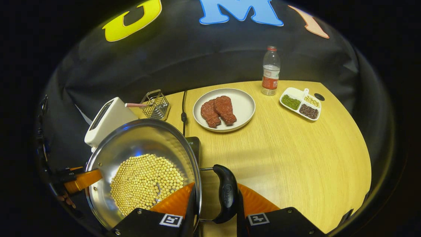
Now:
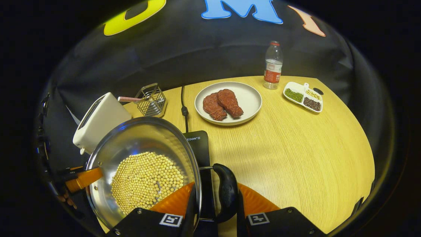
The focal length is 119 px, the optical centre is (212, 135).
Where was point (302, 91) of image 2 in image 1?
[300, 98]
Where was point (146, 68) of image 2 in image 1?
[149, 75]
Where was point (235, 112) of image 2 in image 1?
[228, 119]
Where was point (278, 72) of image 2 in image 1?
[276, 79]
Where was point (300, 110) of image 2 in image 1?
[295, 117]
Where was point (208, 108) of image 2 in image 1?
[204, 115]
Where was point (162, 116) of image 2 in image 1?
[165, 120]
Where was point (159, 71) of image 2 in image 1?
[162, 77]
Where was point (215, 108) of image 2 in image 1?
[211, 115]
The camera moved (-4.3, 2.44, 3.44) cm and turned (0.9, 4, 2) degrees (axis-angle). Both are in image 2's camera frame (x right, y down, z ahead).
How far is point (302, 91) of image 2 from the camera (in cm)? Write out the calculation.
In image 1: (300, 98)
Lens distortion: too large to triangulate
Estimated depth ≈ 34.0 cm
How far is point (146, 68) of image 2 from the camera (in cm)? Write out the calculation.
In image 1: (149, 75)
Lens distortion: too large to triangulate
Estimated depth ≈ 36.0 cm
